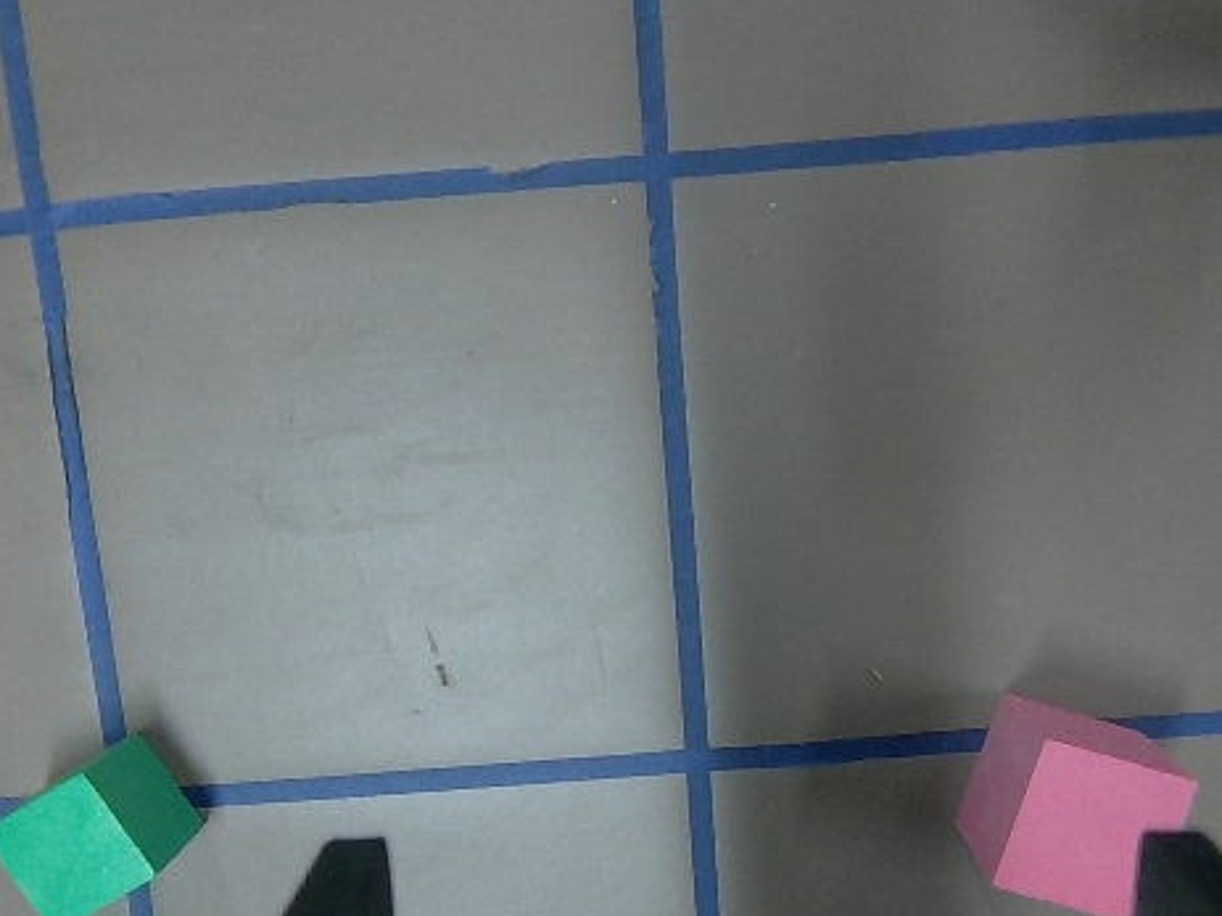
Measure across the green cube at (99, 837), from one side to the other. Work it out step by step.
Actual span ≈ 4.7 cm
Edges: (63, 781), (132, 887)
Apparent span = √((132 - 63)² + (887 - 781)²) = 126 px
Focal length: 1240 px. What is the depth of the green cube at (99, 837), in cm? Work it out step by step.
Depth = focal length × actual span / apparent span = 1240 × 4.7 / 126 = 46.3 cm
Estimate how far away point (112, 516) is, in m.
0.49
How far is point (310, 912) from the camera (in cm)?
12.4
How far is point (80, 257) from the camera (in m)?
0.47
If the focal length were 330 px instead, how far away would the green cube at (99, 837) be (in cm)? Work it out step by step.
Depth = focal length × actual span / apparent span = 330 × 4.7 / 126 = 12.3 cm
